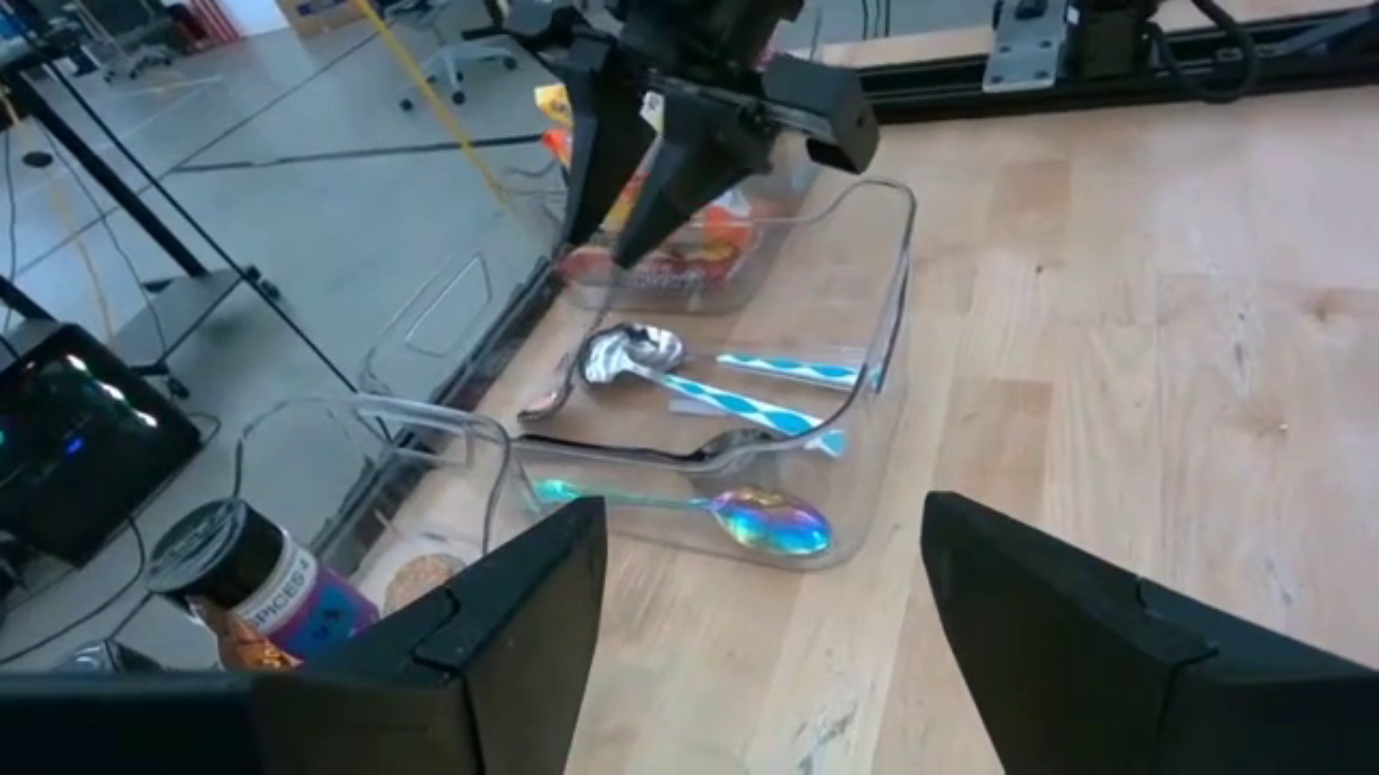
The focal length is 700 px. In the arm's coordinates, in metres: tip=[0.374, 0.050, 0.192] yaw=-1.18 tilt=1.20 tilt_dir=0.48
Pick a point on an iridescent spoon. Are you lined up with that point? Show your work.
Iridescent spoon: at (772, 524)
Going straight down, the gripper lands: below the picture
Offset right in the picture ≈ -0.019 m
Offset up in the picture ≈ 0.144 m
Picture right, in the arm's axes = (cos(yaw), sin(yaw)) = (cos(-1.18), sin(-1.18)) = (0.381, -0.925)
Picture up, in the arm's axes = (-sin(yaw), cos(yaw)) = (0.925, 0.381)
Move = offset right × picture right + offset up × picture up = -0.019 × (0.381, -0.925) + 0.144 × (0.925, 0.381) = (0.126, 0.072) m
New position = tip + move = (0.374, 0.050) + (0.126, 0.072) = (0.500, 0.122) m
Distance to move = √(0.126² + 0.072²) = 0.145 m
Lined up (within 0.02 m)? 0.145 ≥ 0.02, so no
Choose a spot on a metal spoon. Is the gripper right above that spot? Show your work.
Metal spoon: at (630, 347)
Going straight down, the gripper lands: below the picture
Offset right in the picture ≈ -0.094 m
Offset up in the picture ≈ 0.279 m
Picture right, in the arm's axes = (cos(yaw), sin(yaw)) = (cos(-1.18), sin(-1.18)) = (0.381, -0.925)
Picture up, in the arm's axes = (-sin(yaw), cos(yaw)) = (0.925, 0.381)
Move = offset right × picture right + offset up × picture up = -0.094 × (0.381, -0.925) + 0.279 × (0.925, 0.381) = (0.222, 0.193) m
New position = tip + move = (0.374, 0.050) + (0.222, 0.193) = (0.596, 0.243) m
Distance to move = √(0.222² + 0.193²) = 0.294 m
Lined up (within 0.02 m)? 0.294 ≥ 0.02, so no
